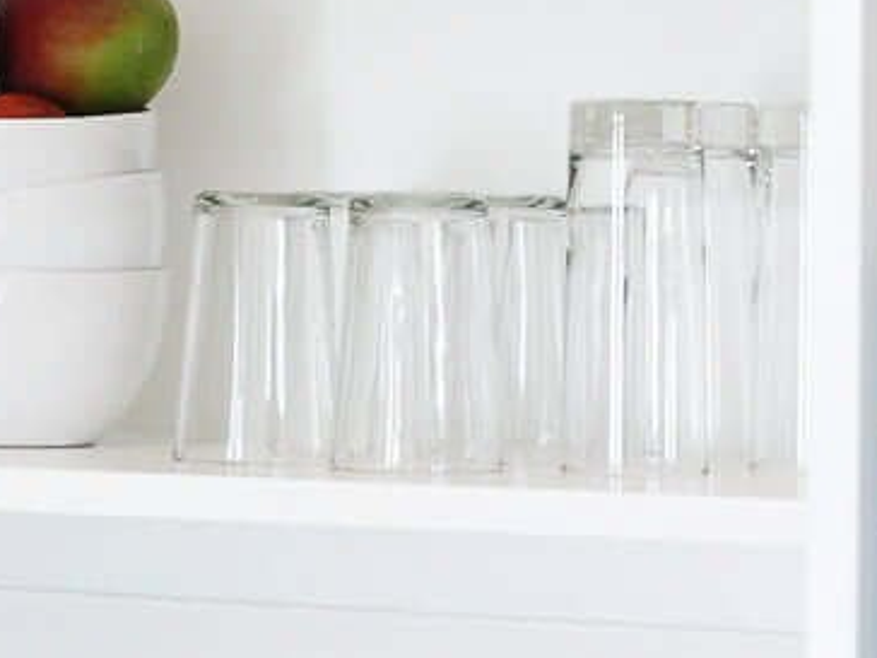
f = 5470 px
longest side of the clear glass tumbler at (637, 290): 0.17 meters
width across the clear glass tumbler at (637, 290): 0.06 meters
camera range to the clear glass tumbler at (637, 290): 2.57 meters
